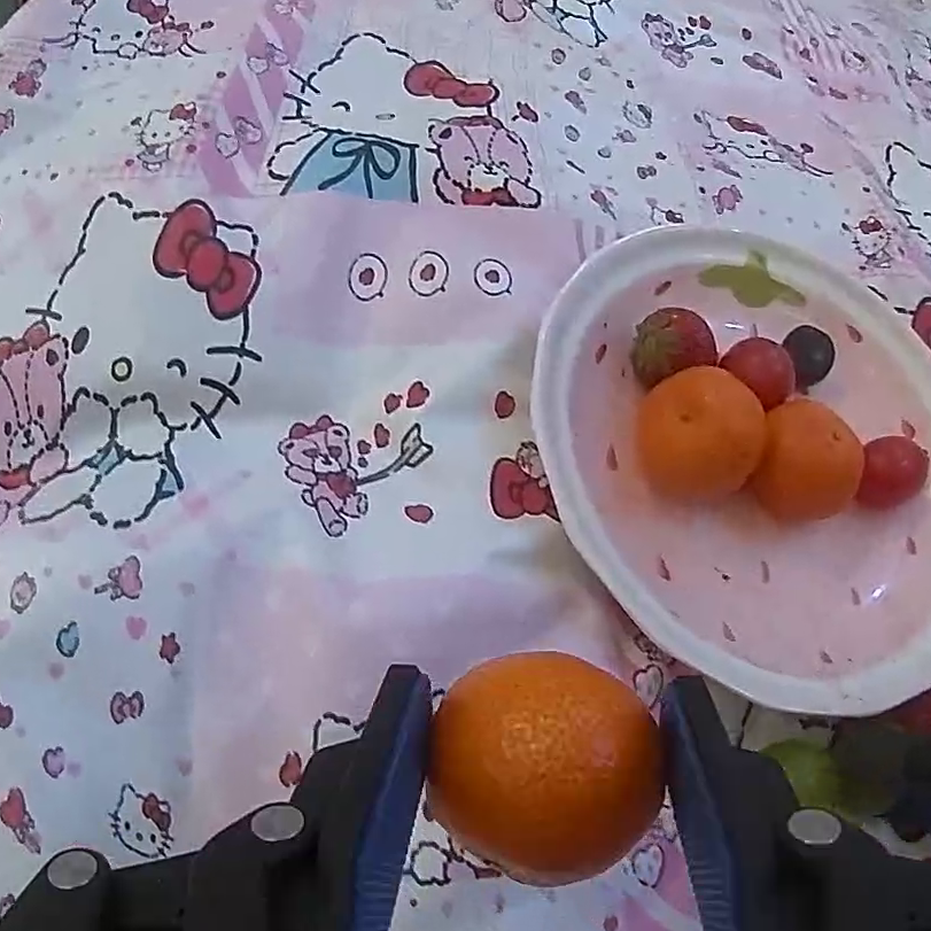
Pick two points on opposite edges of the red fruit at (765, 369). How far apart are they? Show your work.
Actual size ≈ 2.8 cm
Edges: (737, 342), (791, 395)
Size in the image = √((791 − 737)² + (395 − 342)²) = 76 px
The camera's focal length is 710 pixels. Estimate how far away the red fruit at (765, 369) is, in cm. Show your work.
Depth = focal length × actual size ÷ size in the image = 710 × 2.8 ÷ 76 = 26.2 cm
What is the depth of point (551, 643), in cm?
20.1
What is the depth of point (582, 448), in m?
0.232
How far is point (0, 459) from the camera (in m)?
0.178
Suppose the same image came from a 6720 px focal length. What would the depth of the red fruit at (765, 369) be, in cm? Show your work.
Depth = focal length × actual size ÷ size in the image = 6720 × 2.8 ÷ 76 = 247.6 cm
